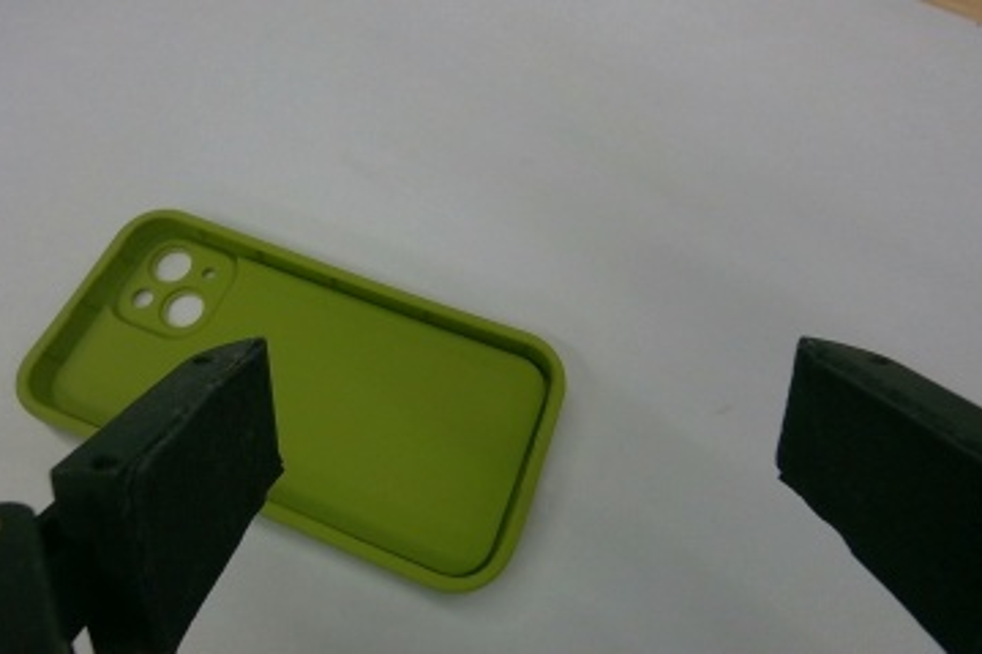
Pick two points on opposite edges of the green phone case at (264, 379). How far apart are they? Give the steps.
True size ≈ 15.5 cm
Opposite edges: (66, 305), (536, 481)
Size in the image = √((536 - 66)² + (481 - 305)²) = 502 px
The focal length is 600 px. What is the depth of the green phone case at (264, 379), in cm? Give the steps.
Depth = focal length × true size / size in the image = 600 × 15.5 / 502 = 18.5 cm
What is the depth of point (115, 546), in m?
0.061
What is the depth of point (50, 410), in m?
0.172
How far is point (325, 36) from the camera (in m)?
0.252
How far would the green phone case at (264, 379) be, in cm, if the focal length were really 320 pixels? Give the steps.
Depth = focal length × true size / size in the image = 320 × 15.5 / 502 = 9.9 cm
